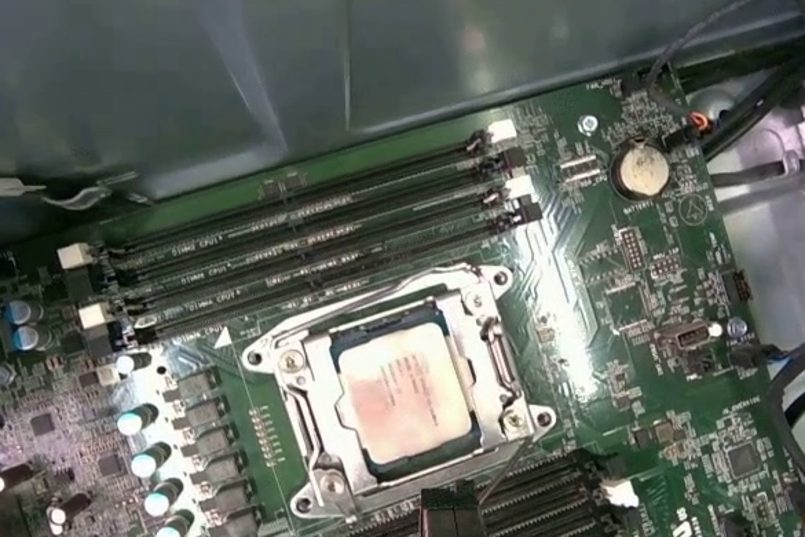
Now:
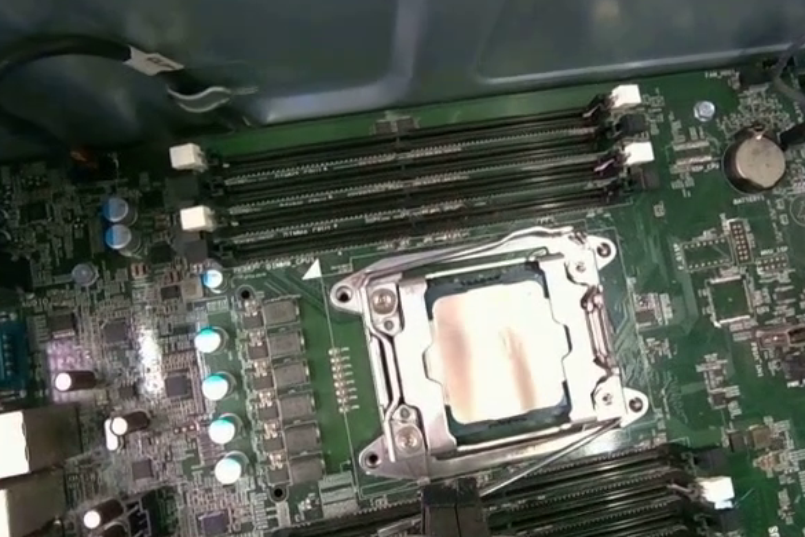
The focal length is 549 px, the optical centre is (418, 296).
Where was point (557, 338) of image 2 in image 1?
[462, 371]
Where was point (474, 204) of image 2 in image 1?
[370, 251]
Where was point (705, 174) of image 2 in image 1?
[593, 187]
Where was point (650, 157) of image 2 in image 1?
[529, 191]
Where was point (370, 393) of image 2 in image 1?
[293, 445]
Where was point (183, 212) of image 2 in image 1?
[81, 312]
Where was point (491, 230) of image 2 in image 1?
[390, 274]
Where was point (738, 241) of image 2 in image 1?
[630, 249]
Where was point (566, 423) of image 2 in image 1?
[478, 448]
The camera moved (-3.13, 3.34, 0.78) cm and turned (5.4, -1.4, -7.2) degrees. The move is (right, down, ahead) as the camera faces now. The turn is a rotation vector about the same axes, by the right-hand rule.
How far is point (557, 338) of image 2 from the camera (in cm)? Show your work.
Same point in image 1: (462, 371)
Lens distortion: small
Corrected for the turn = (462, 371) rotated by (-5.4, 1.4, 7.2) degrees = (463, 431)
Parallax in x = 463 - 557 = -94 px
Pixels from centre = 463 - 418 = 45 px
Depth = (focal length * move right - pixels from centre * move ahead) / parallax = (549 * (-3.13) - 45 * 0.78) / (-94) = (-1718.37 - 35.1) / (-94) = -1753.47 / (-94) = 18.7 cm
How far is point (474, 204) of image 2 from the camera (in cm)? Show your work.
Same point in image 1: (370, 251)
Lens distortion: small
Corrected for the turn = (370, 251) rotated by (-5.4, 1.4, 7.2) degrees = (386, 298)
Parallax in y = 298 - 204 = 94 px
Pixels from centre = 298 - 296 = 2 px
Depth = (focal length * move down - pixels from centre * move ahead) / parallax = (549 * 3.34 - 2 * 0.78) / 94 = (1833.66 - 1.56) / 94 = 1832.1 / 94 = 19.5 cm
